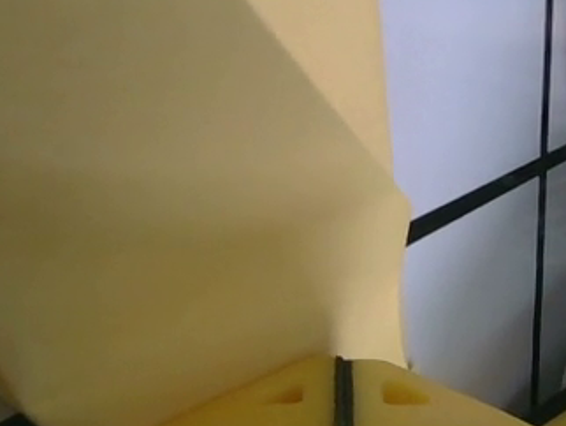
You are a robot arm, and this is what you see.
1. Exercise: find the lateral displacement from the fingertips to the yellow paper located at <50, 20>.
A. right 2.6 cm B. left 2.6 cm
B
